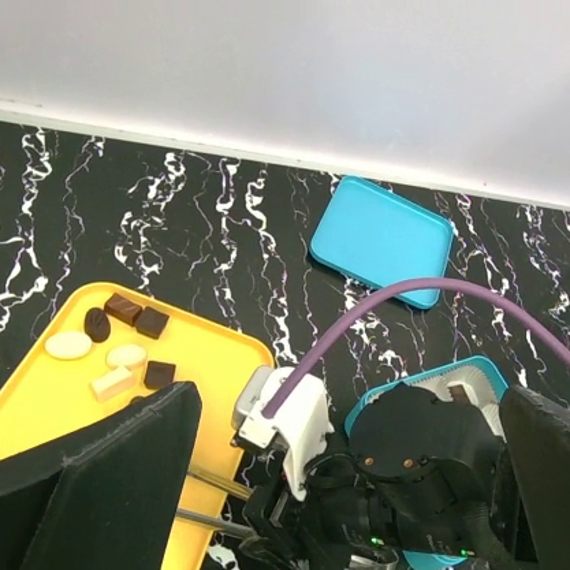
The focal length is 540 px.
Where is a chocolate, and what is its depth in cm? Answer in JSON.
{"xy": [96, 324], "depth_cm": 52.9}
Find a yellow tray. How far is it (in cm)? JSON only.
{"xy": [44, 402], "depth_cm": 48.4}
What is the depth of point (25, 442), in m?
0.46
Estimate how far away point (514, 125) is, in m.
0.82
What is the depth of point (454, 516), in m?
0.29
